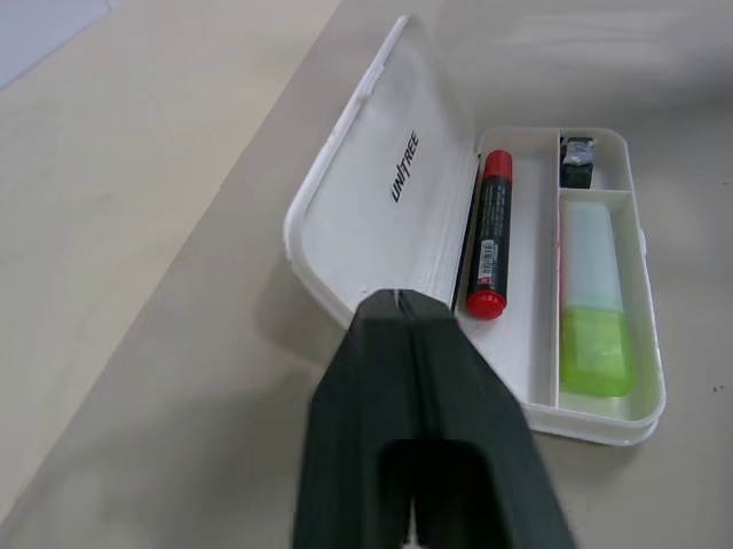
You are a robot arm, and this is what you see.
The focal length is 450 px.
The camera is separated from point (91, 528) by 17.9 cm.
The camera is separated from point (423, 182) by 22.8 cm.
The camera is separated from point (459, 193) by 25.6 cm.
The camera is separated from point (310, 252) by 14.0 cm.
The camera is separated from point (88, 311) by 26.2 cm.
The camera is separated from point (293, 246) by 13.3 cm.
